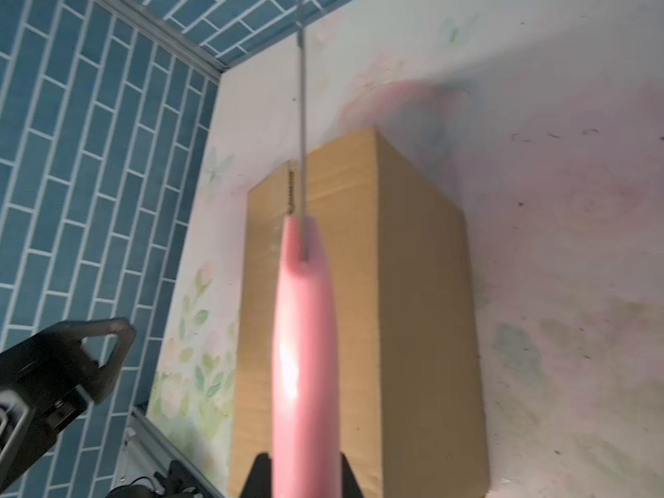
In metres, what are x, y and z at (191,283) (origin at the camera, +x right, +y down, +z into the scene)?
(-0.279, 0.066, 0.668)

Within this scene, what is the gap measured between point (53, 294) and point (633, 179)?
0.804 meters

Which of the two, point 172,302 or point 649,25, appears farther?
point 172,302

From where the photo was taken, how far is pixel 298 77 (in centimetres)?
58.8

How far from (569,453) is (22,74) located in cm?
85.7

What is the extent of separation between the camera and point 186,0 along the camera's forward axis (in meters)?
0.654

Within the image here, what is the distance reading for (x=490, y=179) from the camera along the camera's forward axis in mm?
360

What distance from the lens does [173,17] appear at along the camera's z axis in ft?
2.297

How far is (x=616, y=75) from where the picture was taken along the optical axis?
1.048ft

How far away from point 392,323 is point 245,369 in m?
0.120

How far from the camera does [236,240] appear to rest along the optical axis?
1.979 feet

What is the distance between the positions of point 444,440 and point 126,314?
0.680 metres

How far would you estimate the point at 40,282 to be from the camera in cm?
57.5

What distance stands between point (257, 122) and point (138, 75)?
0.944 feet

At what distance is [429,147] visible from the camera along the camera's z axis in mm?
410

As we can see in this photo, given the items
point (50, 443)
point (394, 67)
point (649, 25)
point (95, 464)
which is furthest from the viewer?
point (95, 464)

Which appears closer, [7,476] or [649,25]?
[7,476]

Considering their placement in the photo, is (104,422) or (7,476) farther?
(104,422)

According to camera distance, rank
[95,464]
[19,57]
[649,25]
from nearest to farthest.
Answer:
[649,25], [19,57], [95,464]

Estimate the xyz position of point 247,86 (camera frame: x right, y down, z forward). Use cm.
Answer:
(-17.0, -29.9, 70.2)

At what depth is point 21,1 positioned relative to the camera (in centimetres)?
55.3

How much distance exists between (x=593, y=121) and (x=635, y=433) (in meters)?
0.225

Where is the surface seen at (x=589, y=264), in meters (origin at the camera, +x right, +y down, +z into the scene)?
(0.198, 0.012, 0.295)
